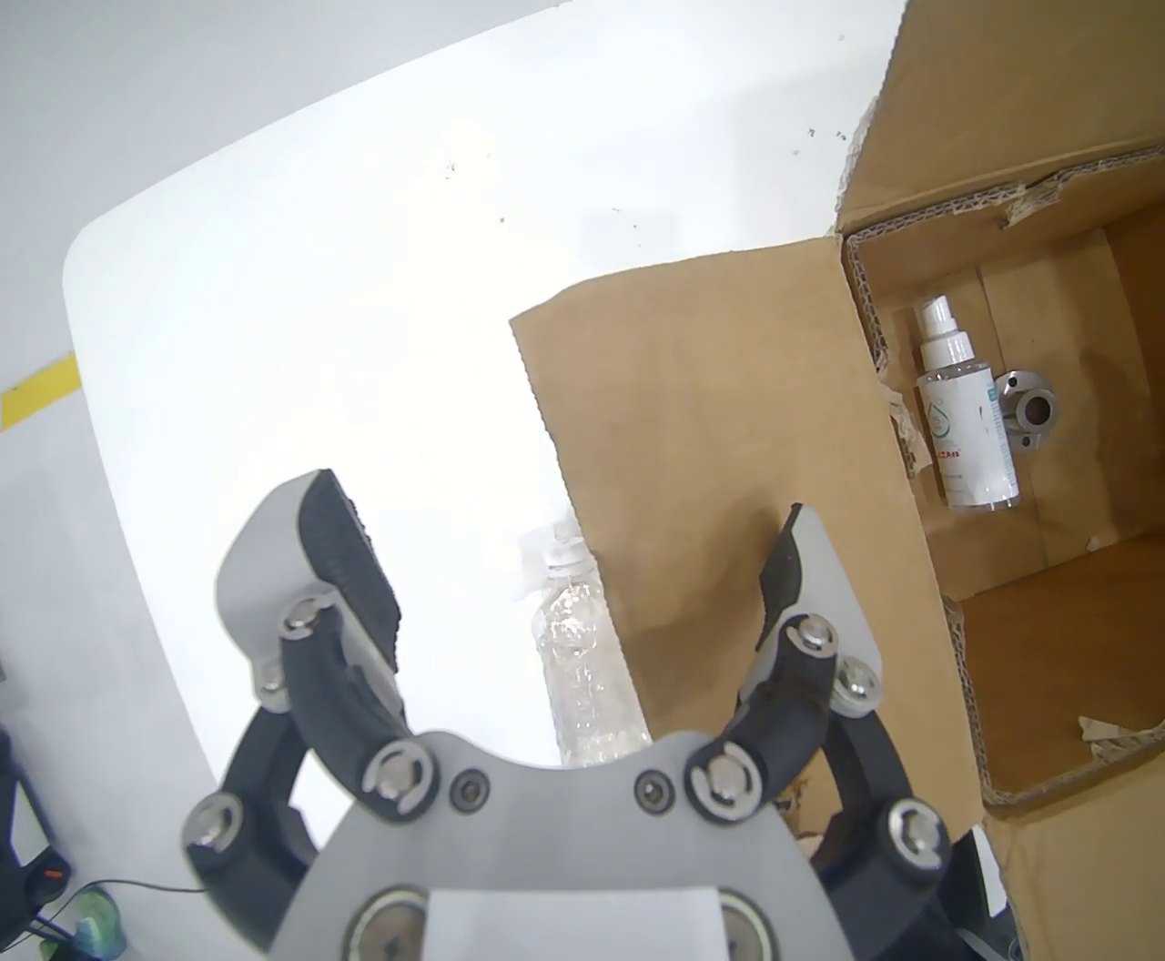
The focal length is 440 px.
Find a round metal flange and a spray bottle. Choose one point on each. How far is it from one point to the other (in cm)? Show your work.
Round metal flange: at (1028, 410), depth ≈ 27.0 cm
Spray bottle: at (965, 429), depth ≈ 26.0 cm
Offset in the image plane ≈ 6.1 cm
Depth offset = 27.0 − 26.0 = 1.0 cm
Total distance = √(offset in the image plane² + depth offset²) = √(6.1² + 1.0²) = 6.2 cm
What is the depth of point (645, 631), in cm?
13.7
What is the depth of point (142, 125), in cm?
35.1
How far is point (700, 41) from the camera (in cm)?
28.5
